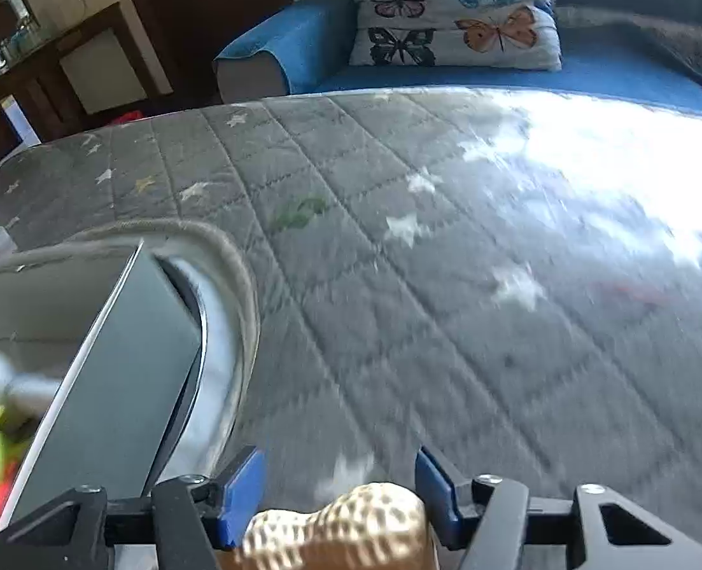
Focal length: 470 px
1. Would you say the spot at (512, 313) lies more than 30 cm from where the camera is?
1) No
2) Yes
1
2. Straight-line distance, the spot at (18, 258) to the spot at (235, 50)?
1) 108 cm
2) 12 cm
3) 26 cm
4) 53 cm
1
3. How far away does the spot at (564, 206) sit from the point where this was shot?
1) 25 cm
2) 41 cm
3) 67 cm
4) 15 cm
1
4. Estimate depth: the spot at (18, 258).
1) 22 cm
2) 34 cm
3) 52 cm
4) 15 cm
1
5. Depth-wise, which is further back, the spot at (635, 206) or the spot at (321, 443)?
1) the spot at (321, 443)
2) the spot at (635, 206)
2
